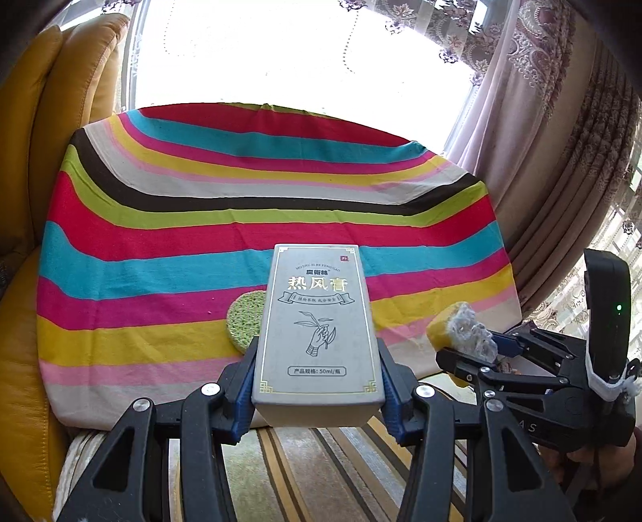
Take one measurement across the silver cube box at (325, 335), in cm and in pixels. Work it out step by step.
Physical size ≈ 4.8 cm
Edge pixels: (259, 335), (374, 335)
Size in pixels = 374 - 259 = 115 px
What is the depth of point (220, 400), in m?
0.07
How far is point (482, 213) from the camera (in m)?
0.48
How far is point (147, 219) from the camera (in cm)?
31.5
